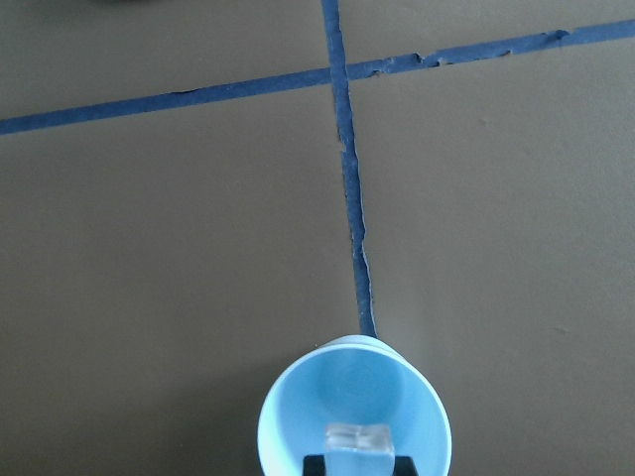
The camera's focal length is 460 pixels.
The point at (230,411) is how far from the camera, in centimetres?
27.4 centimetres
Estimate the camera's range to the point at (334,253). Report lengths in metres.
0.270 metres
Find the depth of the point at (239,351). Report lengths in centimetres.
27.4 centimetres
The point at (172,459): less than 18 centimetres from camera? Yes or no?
No
